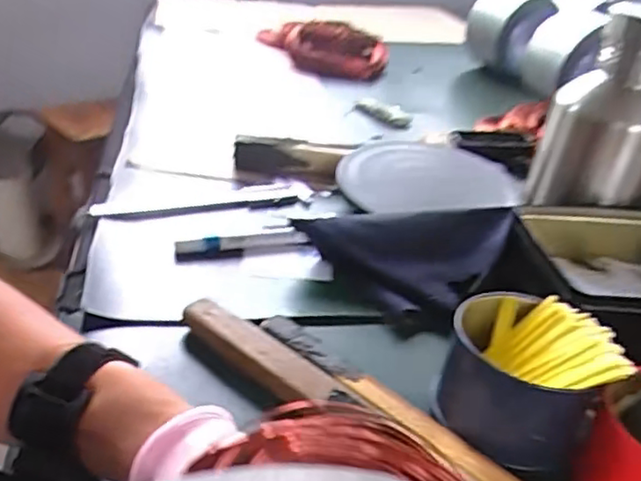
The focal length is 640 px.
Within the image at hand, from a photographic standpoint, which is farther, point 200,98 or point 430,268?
point 200,98

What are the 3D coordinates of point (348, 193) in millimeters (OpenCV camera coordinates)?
(29, -48, 667)

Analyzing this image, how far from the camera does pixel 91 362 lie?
32.1cm

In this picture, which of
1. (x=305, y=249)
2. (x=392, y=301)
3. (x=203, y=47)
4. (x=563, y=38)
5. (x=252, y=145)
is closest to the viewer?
(x=392, y=301)

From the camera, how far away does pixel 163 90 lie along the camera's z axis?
4.420ft

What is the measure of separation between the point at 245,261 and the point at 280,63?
0.733m

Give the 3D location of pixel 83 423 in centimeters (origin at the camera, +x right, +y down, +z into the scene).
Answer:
(-11.6, 8.9, 31.0)

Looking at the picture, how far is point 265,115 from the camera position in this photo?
1.273 m

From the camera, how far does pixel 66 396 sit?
1.010 ft

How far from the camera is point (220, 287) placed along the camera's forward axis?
57.9cm

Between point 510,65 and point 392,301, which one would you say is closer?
point 392,301

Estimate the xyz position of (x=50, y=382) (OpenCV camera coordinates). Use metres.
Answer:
(-0.133, 0.070, 0.312)

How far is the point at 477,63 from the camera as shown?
1.341 metres

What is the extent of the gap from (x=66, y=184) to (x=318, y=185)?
1154 mm

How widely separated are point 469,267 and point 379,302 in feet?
0.300

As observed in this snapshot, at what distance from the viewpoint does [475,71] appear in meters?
1.331

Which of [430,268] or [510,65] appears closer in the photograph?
[430,268]

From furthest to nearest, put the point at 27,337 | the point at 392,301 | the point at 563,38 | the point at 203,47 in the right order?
1. the point at 203,47
2. the point at 563,38
3. the point at 392,301
4. the point at 27,337

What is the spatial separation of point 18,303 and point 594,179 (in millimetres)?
549

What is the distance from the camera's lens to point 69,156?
5.497 ft

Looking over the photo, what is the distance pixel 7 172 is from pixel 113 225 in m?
1.306

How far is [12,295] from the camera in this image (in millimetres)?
363

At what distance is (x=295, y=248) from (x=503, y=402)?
271 millimetres
